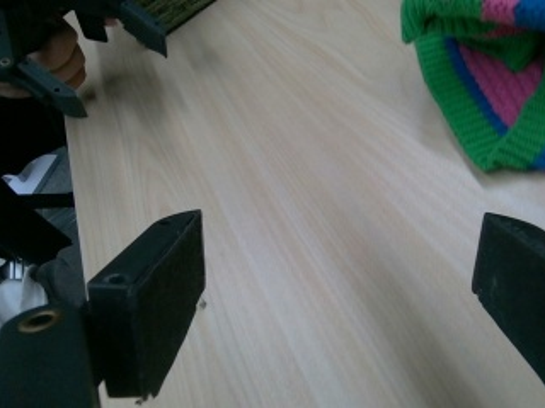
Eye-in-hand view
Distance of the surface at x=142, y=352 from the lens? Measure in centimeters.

6.8cm

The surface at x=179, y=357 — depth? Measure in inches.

7.7in

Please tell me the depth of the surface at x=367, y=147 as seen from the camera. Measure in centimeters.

20.6cm

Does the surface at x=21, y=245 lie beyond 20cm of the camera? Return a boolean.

True

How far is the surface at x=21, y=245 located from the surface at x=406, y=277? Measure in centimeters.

55.2cm

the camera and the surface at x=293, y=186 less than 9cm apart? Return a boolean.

False

